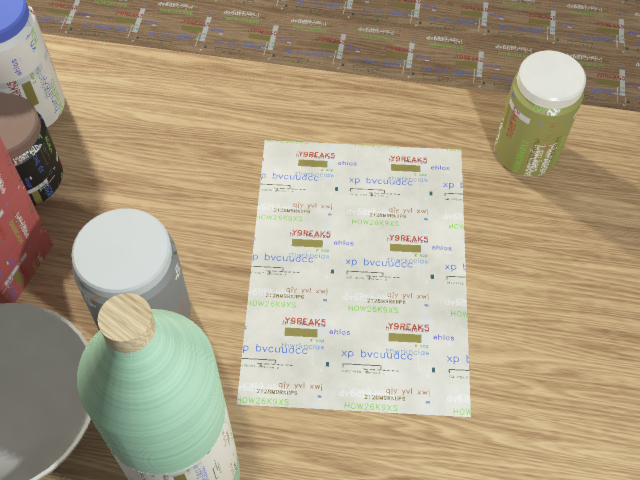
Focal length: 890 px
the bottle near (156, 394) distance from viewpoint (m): 0.529
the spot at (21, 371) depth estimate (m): 0.808
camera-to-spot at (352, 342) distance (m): 0.831
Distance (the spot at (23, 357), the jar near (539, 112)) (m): 0.529
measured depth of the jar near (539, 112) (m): 0.840
